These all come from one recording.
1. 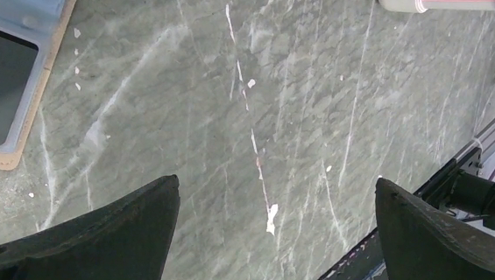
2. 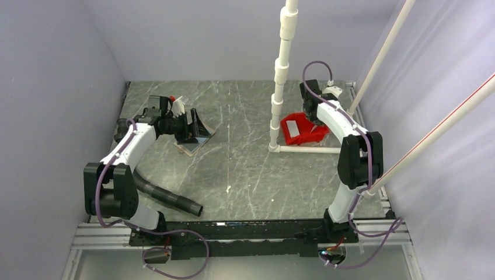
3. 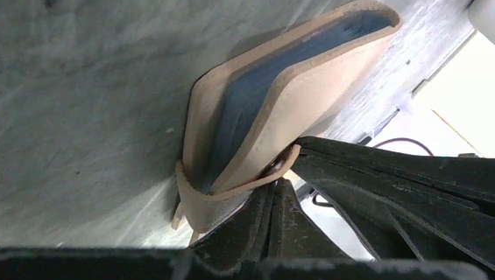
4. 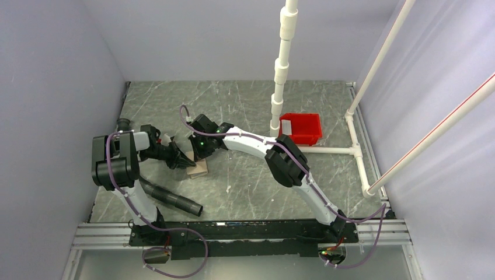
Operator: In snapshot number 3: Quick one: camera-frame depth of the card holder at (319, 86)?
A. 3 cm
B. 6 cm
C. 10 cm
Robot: C. 10 cm
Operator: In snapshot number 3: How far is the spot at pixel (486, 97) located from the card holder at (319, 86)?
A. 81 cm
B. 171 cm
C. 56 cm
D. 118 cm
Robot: A. 81 cm
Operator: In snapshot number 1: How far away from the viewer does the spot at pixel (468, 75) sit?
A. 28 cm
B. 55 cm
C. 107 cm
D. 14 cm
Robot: B. 55 cm
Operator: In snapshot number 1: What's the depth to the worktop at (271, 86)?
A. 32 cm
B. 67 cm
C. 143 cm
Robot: A. 32 cm
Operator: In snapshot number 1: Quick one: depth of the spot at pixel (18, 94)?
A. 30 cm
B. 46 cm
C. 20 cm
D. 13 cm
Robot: C. 20 cm
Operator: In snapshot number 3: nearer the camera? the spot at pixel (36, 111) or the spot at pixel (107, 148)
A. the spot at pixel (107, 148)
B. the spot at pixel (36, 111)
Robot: B. the spot at pixel (36, 111)
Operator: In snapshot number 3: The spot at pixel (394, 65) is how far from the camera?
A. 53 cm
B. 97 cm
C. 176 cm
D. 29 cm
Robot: D. 29 cm
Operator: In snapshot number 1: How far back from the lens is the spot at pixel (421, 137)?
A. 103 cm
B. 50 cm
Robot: B. 50 cm
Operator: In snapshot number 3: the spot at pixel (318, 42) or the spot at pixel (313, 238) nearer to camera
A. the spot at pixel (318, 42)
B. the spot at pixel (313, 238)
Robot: B. the spot at pixel (313, 238)
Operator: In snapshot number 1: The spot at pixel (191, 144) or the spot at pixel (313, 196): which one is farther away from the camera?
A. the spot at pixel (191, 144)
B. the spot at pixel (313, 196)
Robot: B. the spot at pixel (313, 196)
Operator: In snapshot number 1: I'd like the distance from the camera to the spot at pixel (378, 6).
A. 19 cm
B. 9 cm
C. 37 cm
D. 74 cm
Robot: C. 37 cm
